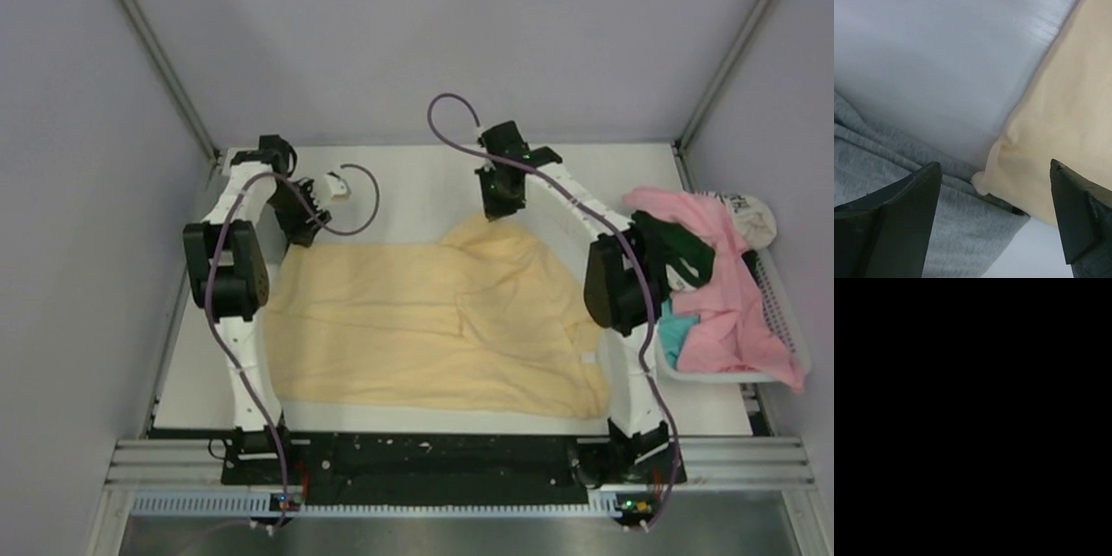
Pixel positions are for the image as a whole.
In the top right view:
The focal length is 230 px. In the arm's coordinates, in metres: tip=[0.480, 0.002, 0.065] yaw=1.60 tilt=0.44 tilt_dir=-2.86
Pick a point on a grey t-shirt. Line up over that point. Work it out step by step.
Grey t-shirt: pixel (878, 160)
Spot straight below the gripper: (1000, 143)
Error right in the image ≈ -0.082 m
Error up in the image ≈ -0.001 m
Image right, in the arm's axes = (cos(yaw), sin(yaw)) = (cos(1.60), sin(1.60)) = (-0.029, 1.000)
Image up, in the arm's axes = (-sin(yaw), cos(yaw)) = (-1.000, -0.029)
Move = error right · image right + error up · image up = -0.082 · (-0.029, 1.000) + (-0.001) · (-1.000, -0.029) = (0.003, -0.082) m
Target = tip + move = (0.480, 0.002) + (0.003, -0.082) = (0.483, -0.080) m
Distance to move = √(0.003² + (-0.082)²) = 0.082 m
Lined up before moving (within 0.02 m)? 0.082 ≥ 0.02, so no
